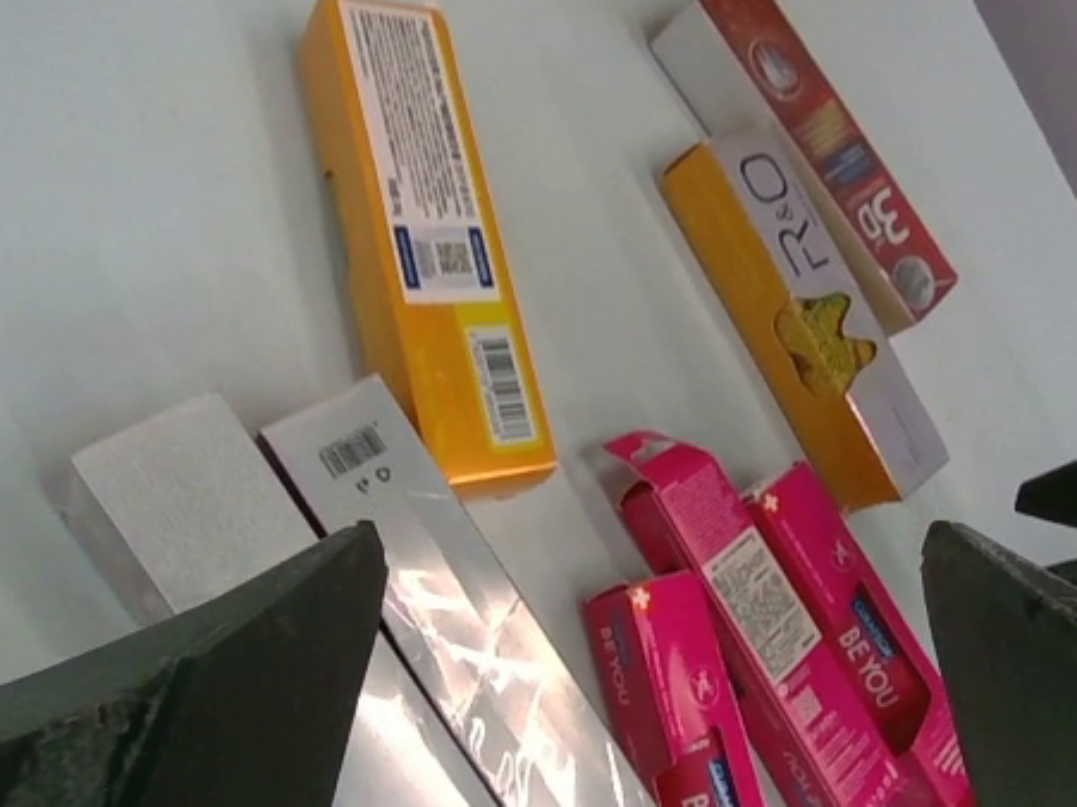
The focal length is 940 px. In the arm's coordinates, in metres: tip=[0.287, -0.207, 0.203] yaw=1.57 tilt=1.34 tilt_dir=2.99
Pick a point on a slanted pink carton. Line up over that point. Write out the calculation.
Slanted pink carton: pixel (669, 700)
Where the gripper would land: (383, 668)
Error right in the image ≈ 0.110 m
Error up in the image ≈ 0.002 m
Image right, in the arm's axes = (cos(yaw), sin(yaw)) = (cos(1.57), sin(1.57)) = (0.001, 1.000)
Image up, in the arm's axes = (-sin(yaw), cos(yaw)) = (-1.000, 0.001)
Move = error right * image right + error up * image up = 0.110 * (0.001, 1.000) + 0.002 * (-1.000, 0.001) = (-0.002, 0.110) m
Goal = tip + move = (0.287, -0.207) + (-0.002, 0.110) = (0.285, -0.097) m
Distance to move = sqrt((-0.002)^2 + 0.110^2) = 0.110 m
Already lined up (within 0.02 m)? 0.110 >= 0.02, so no
